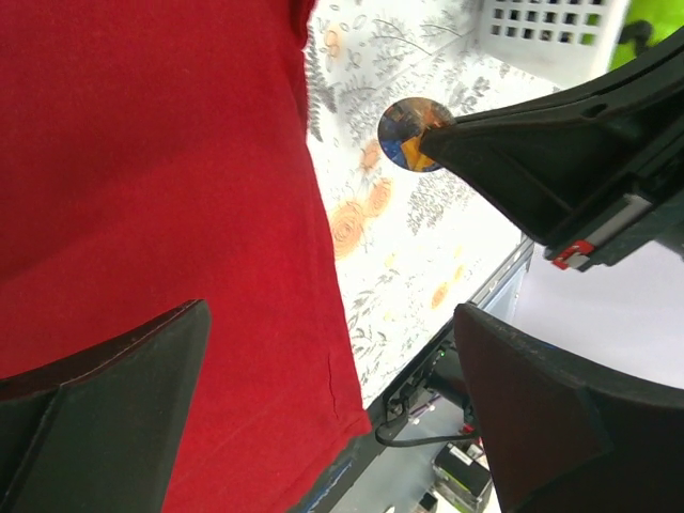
i need the depth for the spot at pixel (277, 67)
(A) 42.8 centimeters
(B) 19.8 centimeters
B
i need the depth for the spot at pixel (19, 425)
(A) 12.2 centimeters
(B) 6.0 centimeters
(C) 24.8 centimeters
(D) 3.0 centimeters
B
i need the depth for the spot at pixel (93, 402)
(A) 7.9 centimeters
(B) 4.5 centimeters
A
i need the depth for the spot at pixel (481, 494)
(A) 72.8 centimeters
(B) 262.5 centimeters
(C) 498.3 centimeters
(D) 138.2 centimeters
A
i need the depth for the brooch @ (409, 133)
(A) 55.3 centimeters
(B) 34.5 centimeters
(C) 21.5 centimeters
(D) 13.4 centimeters
C
i need the depth for the spot at pixel (518, 381)
(A) 4.9 centimeters
(B) 19.4 centimeters
(C) 9.7 centimeters
(D) 2.5 centimeters
C
Determine whether the spot at pixel (460, 127) is located at a distance greater than 10 centimeters from the camera.
(A) No
(B) Yes
B
